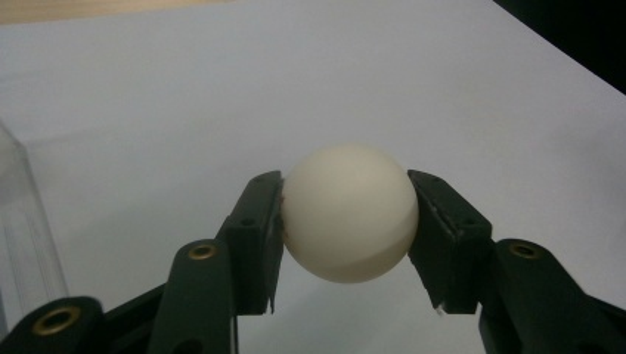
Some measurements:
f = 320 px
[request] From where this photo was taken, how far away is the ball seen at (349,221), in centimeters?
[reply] 7.3
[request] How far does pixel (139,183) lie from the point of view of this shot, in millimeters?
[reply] 197
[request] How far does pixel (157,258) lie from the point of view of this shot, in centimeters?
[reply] 17.5
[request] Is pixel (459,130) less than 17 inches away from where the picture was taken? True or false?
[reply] true
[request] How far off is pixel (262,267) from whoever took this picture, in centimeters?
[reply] 6.7
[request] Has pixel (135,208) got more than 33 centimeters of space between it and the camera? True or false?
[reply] false
